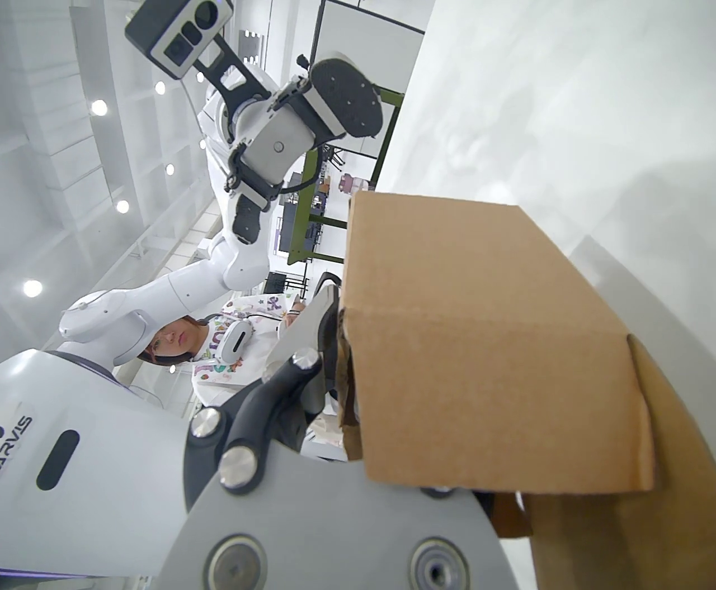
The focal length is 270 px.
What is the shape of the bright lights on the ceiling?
Round
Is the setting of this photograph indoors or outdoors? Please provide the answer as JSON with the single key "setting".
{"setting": "indoors"}
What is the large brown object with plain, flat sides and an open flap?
It is a cardboard box.
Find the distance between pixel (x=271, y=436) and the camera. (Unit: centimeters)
6.5
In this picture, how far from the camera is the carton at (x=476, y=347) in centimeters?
6.5
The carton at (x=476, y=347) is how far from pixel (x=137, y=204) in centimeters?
605.3
